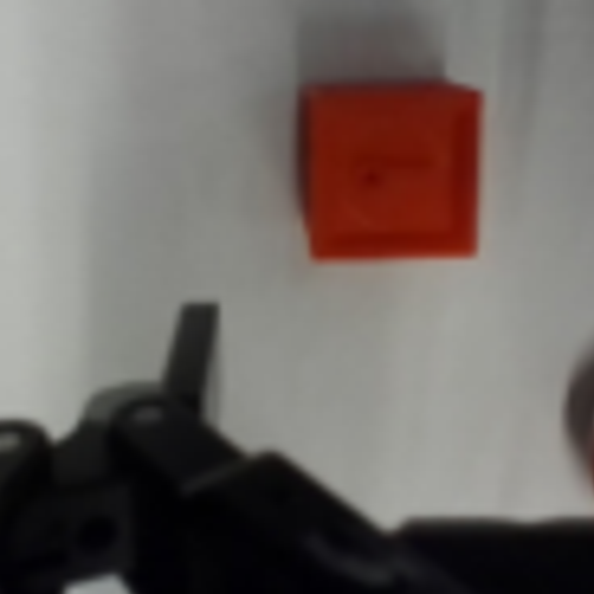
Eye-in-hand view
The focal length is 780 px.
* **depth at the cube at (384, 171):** 0.249 m
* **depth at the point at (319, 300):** 0.317 m
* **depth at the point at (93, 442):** 0.109 m
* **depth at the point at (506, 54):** 0.286 m
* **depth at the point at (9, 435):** 0.105 m
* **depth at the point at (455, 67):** 0.287 m
